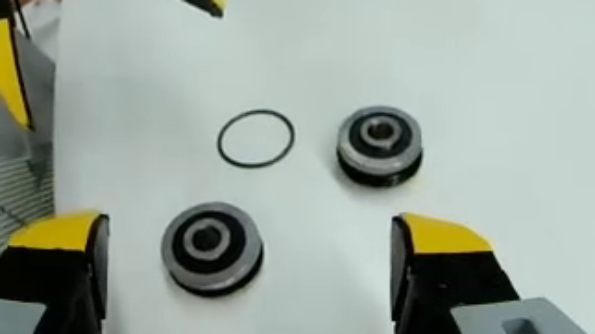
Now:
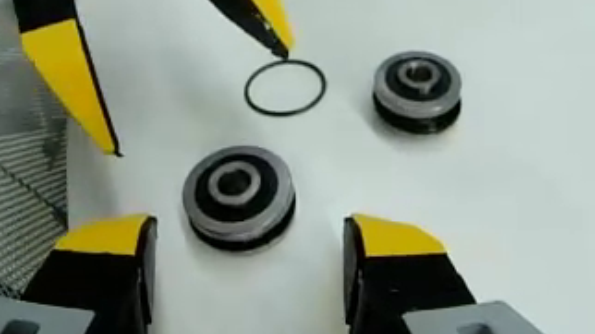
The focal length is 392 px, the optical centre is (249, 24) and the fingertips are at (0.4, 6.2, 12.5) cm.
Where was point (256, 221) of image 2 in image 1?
[228, 273]
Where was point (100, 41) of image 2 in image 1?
[71, 64]
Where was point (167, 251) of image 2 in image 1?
[149, 296]
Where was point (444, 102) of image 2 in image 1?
[405, 157]
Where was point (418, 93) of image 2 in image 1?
[380, 150]
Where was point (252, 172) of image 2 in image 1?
[222, 229]
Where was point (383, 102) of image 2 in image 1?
[347, 160]
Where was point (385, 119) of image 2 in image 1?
[348, 175]
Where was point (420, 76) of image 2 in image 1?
[382, 133]
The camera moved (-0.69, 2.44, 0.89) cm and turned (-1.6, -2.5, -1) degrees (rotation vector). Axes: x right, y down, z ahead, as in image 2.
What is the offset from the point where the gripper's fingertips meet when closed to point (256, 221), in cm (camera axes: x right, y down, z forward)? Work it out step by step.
Same point in image 1: (228, 273)
Lens distortion: too large to triangulate
Depth ~ 12.3 cm
Right of the camera ~ 0.3 cm
Down from the camera ~ 6.8 cm
From the fingertips = (right, down, depth) - fingertips = (0.3, 6.8, 12.3) - (0.4, 6.2, 12.5) = (-0.1, 0.6, -0.2) cm
Between the fingers? yes
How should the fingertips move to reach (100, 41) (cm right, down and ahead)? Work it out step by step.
Same point in image 1: (71, 64)
Lens distortion: too large to triangulate
Depth ~ 28.6 cm
Right of the camera ~ -11.4 cm
Down from the camera ~ 1.3 cm
From the fingertips = (right, down, depth) - fingertips = (-11.4, 1.3, 28.6) - (0.4, 6.2, 12.5) = (-11.8, -4.9, 16.1) cm
Between the fingers? no
